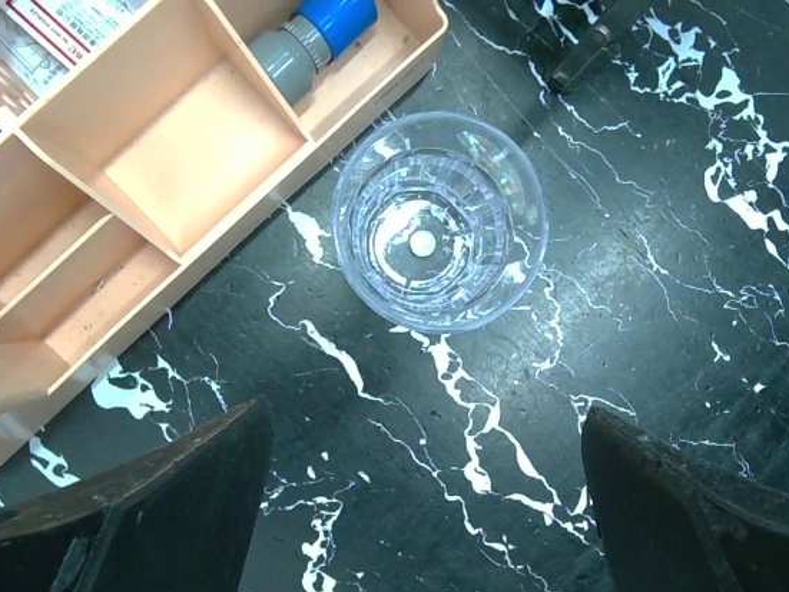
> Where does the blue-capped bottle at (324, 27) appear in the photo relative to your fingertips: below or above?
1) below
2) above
2
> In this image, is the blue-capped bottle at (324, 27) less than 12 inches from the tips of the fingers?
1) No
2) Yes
2
